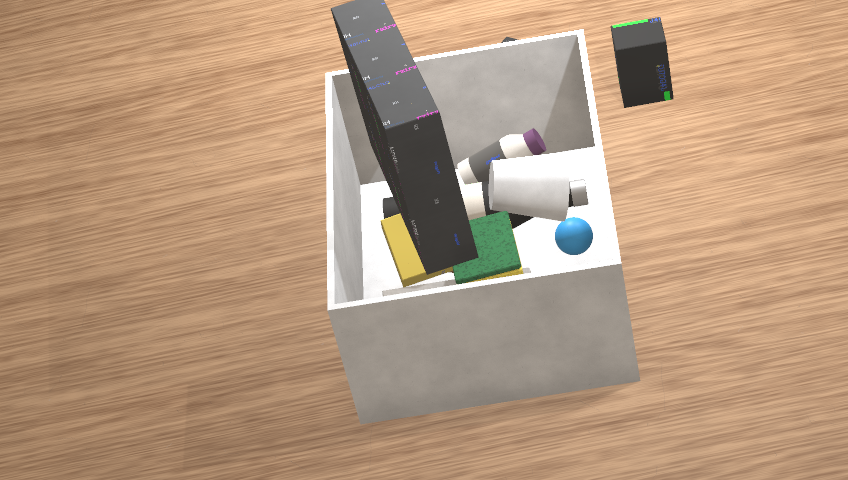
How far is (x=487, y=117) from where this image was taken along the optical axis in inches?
98.77

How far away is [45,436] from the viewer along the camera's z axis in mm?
2349

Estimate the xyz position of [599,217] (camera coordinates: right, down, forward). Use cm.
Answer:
(20.1, -2.6, 244.9)

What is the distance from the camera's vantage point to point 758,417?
2.183 m

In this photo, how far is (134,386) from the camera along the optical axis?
93.83 inches

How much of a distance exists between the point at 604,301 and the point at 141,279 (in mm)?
620

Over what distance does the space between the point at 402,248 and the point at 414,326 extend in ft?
0.654

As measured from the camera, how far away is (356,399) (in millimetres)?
2252

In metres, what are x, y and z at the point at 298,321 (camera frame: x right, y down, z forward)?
(-0.141, 0.092, 2.414)

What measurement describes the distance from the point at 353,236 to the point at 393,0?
53.4cm

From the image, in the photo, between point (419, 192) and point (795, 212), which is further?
point (795, 212)

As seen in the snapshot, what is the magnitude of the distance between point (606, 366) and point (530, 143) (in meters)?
0.333

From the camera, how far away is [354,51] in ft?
7.425

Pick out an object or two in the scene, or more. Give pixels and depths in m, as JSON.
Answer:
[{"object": "ball", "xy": [573, 236], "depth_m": 2.380}, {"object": "box", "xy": [642, 62], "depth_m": 2.548}]

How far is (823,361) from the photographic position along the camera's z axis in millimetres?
2224

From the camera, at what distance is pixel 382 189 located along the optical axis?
2.555 metres
